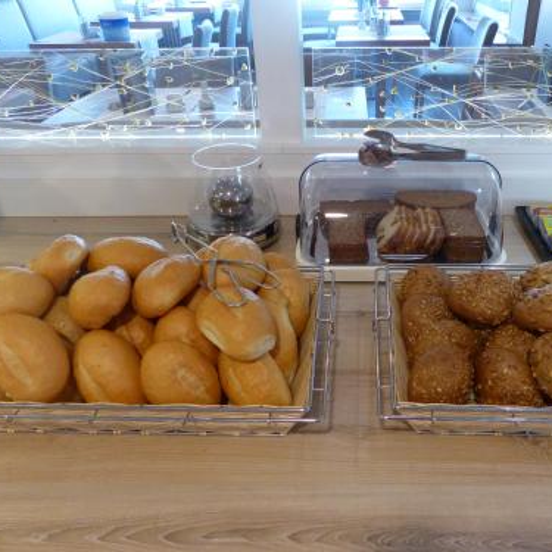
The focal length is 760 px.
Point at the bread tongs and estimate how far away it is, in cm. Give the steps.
Position in the image: (398, 149)
Edges: (361, 147), (465, 155)
Size in the image = √((465 − 361)² + (155 − 147)²) = 104 px
Real size ≈ 17.9 cm
Depth = focal length × real size ÷ size in the image = 760 × 17.9 ÷ 104 = 130.8 cm
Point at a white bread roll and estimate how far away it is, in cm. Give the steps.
Position in the image: (284, 340)
Edges: (278, 303), (290, 383)
Size in the image = √((290 − 278)² + (383 − 303)²) = 81 px
Real size ≈ 10.5 cm
Depth = focal length × real size ÷ size in the image = 760 × 10.5 ÷ 81 = 98.5 cm
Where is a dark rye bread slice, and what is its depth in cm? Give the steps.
Position in the image: (436, 199)
Edges: (395, 196), (474, 200)
Size in the image = √((474 − 395)² + (200 − 196)²) = 79 px
Real size ≈ 14.0 cm
Depth = focal length × real size ÷ size in the image = 760 × 14.0 ÷ 79 = 134.7 cm
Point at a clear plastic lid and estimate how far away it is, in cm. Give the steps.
Position in the image: (399, 211)
Edges: (301, 211), (499, 211)
Size in the image = 499 − 301 = 198 px
Real size ≈ 34.7 cm
Depth = focal length × real size ÷ size in the image = 760 × 34.7 ÷ 198 = 133.2 cm
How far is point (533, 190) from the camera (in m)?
1.492
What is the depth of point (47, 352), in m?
0.923
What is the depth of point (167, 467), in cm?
93.1
